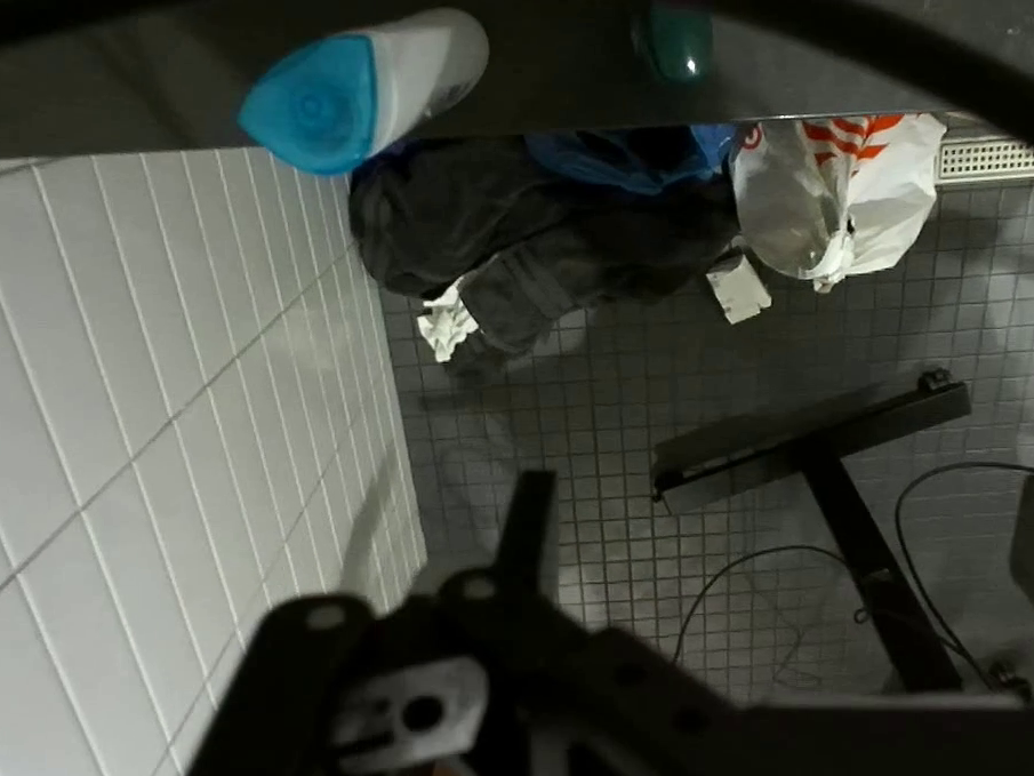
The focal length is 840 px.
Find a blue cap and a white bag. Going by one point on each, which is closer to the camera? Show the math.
Blue cap: pixel (309, 110), depth ~ 26.5 cm
White bag: pixel (832, 175), depth ~ 118.3 cm
Compare the depths: 26.5 < 118.3
Closer to the camera: blue cap
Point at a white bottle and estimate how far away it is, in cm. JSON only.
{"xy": [375, 78], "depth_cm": 26.7}
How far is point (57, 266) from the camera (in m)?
0.599
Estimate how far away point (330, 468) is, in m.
1.186
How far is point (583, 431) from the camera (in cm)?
166.6
